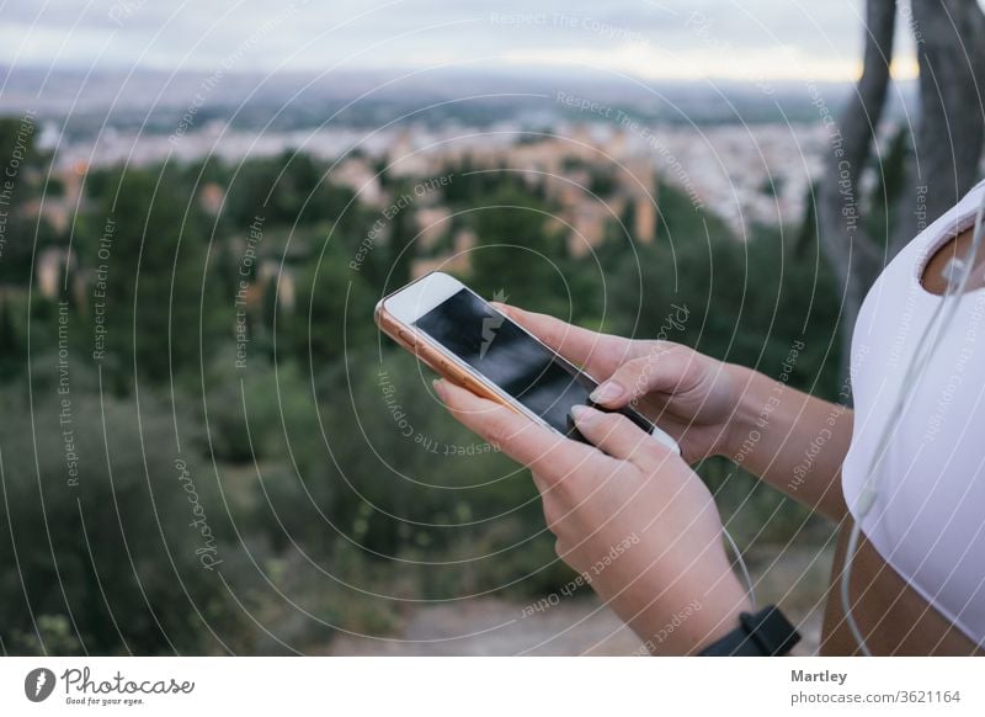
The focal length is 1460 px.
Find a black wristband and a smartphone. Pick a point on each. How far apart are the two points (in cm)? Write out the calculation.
Black wristband: pixel (757, 636), depth ≈ 54.2 cm
Smartphone: pixel (491, 352), depth ≈ 62.4 cm
Offset across the image ≈ 14.4 cm
Depth offset = 62.4 − 54.2 = 8.2 cm
Total distance = √(offset across the image² + depth offset²) = √(14.4² + 8.2²) = 16.6 cm
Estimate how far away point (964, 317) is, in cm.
52.9
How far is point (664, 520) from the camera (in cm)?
54.3
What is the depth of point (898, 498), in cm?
52.8
